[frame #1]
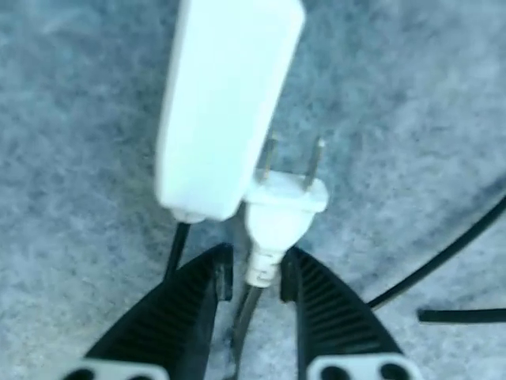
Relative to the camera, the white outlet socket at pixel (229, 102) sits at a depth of seven centimetres.
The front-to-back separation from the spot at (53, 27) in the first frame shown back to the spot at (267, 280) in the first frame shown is three centimetres.
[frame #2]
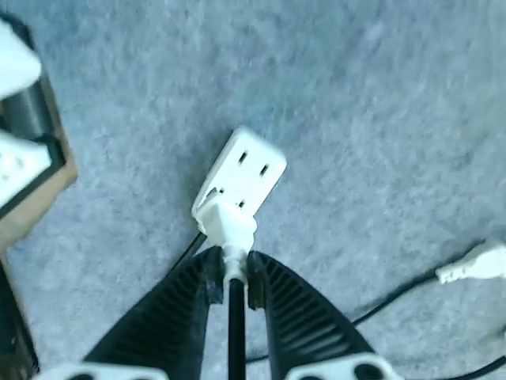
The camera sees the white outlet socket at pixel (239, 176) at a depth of seventeen centimetres.
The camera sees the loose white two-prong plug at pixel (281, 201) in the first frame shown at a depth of ten centimetres.
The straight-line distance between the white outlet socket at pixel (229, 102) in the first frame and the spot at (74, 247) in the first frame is eight centimetres.
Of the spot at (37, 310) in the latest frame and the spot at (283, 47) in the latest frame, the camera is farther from the spot at (37, 310) in the latest frame.
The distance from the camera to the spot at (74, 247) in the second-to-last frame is eleven centimetres.
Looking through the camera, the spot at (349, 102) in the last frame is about eighteen centimetres away.
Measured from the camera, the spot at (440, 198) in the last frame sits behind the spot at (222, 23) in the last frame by four centimetres.
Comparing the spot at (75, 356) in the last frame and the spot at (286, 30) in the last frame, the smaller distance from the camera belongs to the spot at (286, 30) in the last frame.
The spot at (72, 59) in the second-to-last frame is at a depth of nine centimetres.
